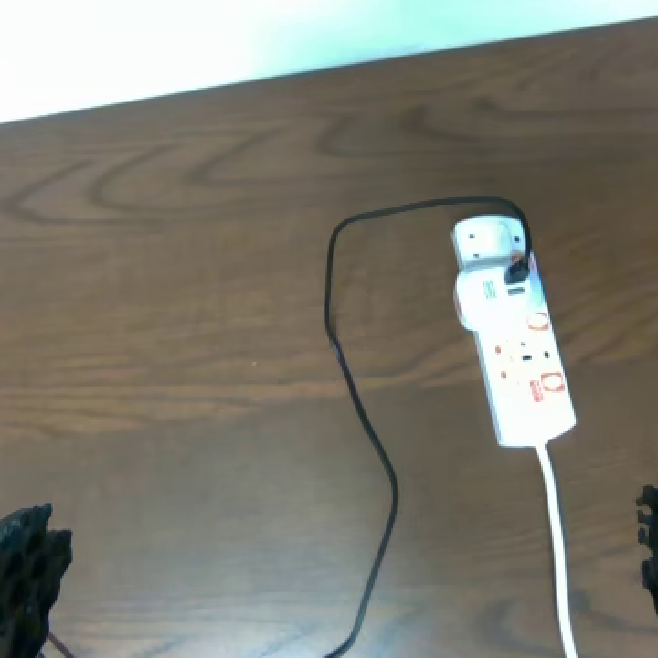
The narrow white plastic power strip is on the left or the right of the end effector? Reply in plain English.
Right, that's it.
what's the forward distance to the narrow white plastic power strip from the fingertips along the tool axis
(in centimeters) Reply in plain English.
The narrow white plastic power strip: 34.6 cm.
